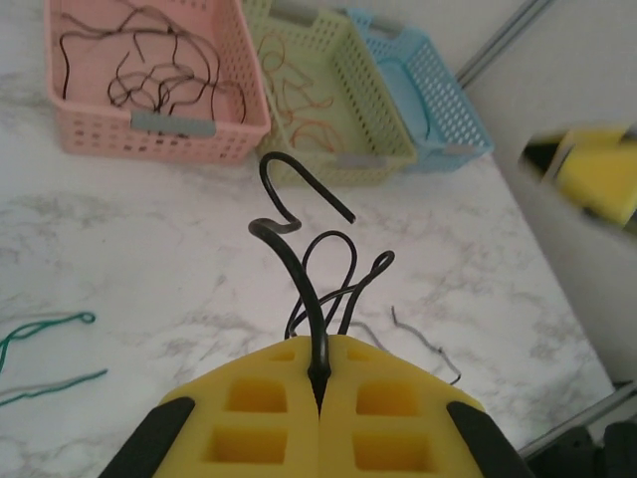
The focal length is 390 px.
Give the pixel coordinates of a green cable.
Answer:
(42,328)

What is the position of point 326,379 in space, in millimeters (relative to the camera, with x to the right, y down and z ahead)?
(2, 27, 74)

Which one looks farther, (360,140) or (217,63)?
(360,140)

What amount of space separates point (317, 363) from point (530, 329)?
66.1cm

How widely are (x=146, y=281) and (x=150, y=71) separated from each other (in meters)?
0.282

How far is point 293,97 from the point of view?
0.599 meters

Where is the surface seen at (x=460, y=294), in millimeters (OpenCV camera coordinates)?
(216, 84, 582)

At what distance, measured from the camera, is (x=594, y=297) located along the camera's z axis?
0.737 m

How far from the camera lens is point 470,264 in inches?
24.65

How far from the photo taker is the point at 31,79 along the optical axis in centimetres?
41.3

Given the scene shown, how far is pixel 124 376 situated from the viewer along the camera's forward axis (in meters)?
0.330

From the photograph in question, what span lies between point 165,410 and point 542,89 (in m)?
0.954

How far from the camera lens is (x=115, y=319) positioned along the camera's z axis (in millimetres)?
347

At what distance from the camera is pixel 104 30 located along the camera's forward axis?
1.577ft

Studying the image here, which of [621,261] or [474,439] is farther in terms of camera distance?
[621,261]

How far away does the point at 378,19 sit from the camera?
0.698 metres

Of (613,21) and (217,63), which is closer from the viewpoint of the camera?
(217,63)

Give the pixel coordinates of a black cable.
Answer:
[295,262]

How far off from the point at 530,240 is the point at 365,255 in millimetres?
416
